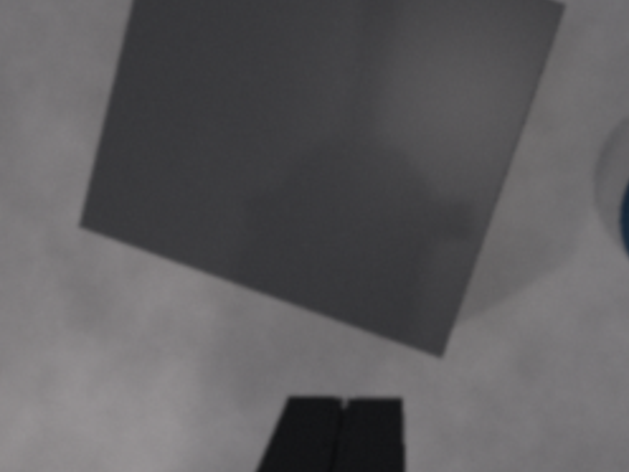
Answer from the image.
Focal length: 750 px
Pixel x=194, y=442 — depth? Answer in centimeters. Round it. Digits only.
47
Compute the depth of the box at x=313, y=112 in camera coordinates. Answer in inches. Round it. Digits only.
14
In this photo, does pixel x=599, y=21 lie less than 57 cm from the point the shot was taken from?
Yes
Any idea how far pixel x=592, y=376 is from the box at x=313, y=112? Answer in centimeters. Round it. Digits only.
20
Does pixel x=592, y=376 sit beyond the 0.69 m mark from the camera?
No
